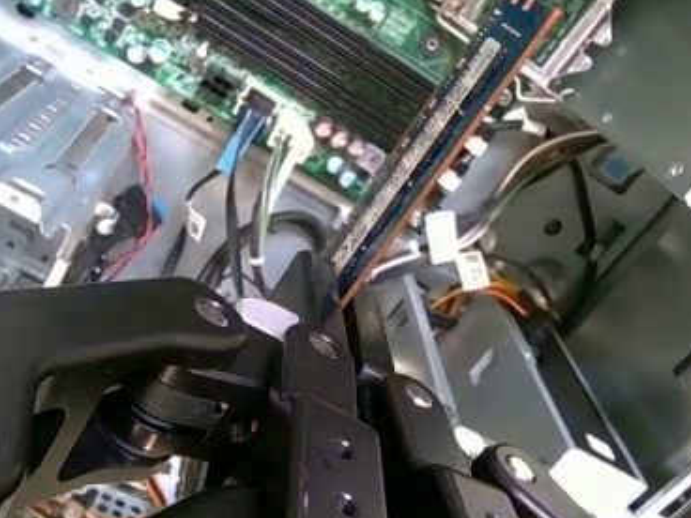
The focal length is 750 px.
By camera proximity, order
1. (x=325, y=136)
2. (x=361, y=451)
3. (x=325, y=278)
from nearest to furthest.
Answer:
(x=361, y=451) → (x=325, y=278) → (x=325, y=136)

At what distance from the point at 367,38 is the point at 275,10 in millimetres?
43

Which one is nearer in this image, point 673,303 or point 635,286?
point 673,303

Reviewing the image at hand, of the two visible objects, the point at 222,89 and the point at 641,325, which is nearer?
the point at 222,89

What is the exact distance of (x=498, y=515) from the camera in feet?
0.302

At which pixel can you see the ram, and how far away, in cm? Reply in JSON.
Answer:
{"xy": [447, 122], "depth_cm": 13.9}

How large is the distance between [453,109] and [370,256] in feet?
0.101

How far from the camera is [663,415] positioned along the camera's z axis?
0.315 meters

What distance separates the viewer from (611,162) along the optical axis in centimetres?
39.1

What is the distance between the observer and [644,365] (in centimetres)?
35.1

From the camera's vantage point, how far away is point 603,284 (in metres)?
0.416

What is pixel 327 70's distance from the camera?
1.140ft

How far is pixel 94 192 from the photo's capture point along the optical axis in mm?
279

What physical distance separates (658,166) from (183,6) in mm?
201

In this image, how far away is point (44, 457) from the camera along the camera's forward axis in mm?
87

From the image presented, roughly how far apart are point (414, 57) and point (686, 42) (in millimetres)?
118

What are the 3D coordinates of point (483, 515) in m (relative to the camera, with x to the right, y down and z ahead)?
(0.017, 0.032, 0.090)

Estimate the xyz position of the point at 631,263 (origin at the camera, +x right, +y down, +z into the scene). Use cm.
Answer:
(15.1, 0.3, 40.5)
